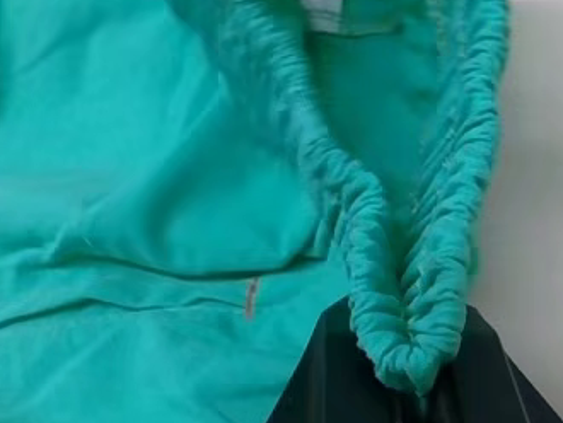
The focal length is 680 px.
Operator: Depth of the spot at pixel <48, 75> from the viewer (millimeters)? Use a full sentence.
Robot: Looking through the camera, the spot at pixel <48, 75> is about 169 mm away.
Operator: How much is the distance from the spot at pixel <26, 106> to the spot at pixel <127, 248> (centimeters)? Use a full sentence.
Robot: The distance from the spot at pixel <26, 106> to the spot at pixel <127, 248> is 5.8 cm.
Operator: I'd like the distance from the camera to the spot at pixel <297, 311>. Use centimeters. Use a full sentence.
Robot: The spot at pixel <297, 311> is at a depth of 11.8 cm.
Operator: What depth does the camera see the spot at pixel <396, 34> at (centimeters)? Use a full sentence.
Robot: Relative to the camera, the spot at pixel <396, 34> sits at a depth of 13.1 cm.
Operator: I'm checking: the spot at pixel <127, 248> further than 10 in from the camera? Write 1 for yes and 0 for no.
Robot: 0
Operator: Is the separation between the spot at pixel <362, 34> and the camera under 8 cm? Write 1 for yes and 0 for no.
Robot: 0
